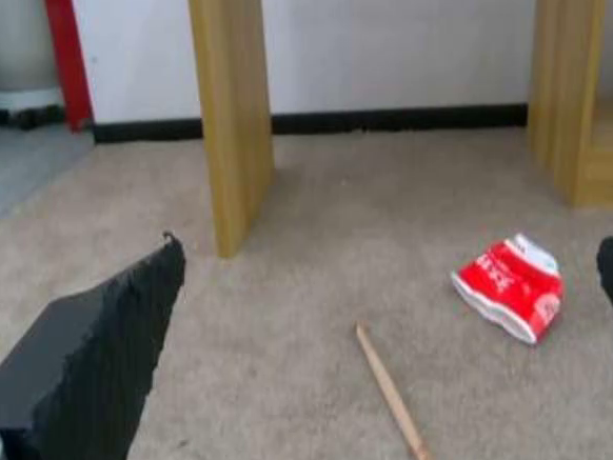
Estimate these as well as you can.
distance from the point at [175, 213] to the point at [423, 64]?
Options: 739 millimetres | 478 millimetres | 309 millimetres
-> 739 millimetres
the camera and the point at [214, 133] less than 2000 millimetres apart?
Options: Yes | No
-> Yes
Please determine whether the point at [208, 424] is closer to the camera than the point at [180, 216].
Options: Yes | No
-> Yes
Can you tell how far the point at [175, 213] is from the camera?
Options: 1117 millimetres | 1993 millimetres
-> 1117 millimetres
What's the camera's distance to the point at [423, 64]?
Options: 2834 millimetres | 5735 millimetres | 1400 millimetres | 11607 millimetres
-> 1400 millimetres
